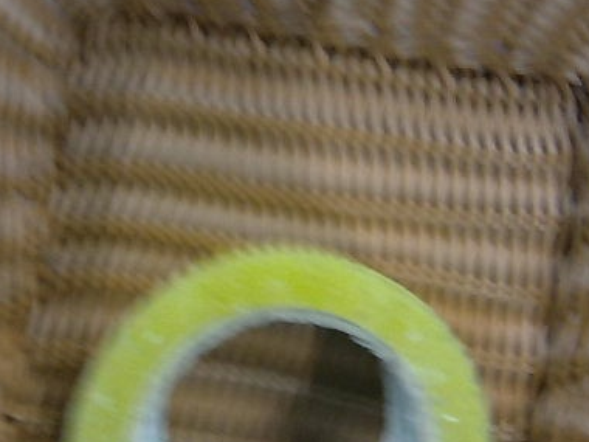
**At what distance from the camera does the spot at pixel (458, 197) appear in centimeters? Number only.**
23.9

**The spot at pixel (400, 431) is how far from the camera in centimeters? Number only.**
22.9

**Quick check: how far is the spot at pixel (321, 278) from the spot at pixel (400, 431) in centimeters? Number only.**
6.1

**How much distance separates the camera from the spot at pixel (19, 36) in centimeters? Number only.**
21.3

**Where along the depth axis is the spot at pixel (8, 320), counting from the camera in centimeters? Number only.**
22.7

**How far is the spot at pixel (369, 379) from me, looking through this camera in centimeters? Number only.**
23.9

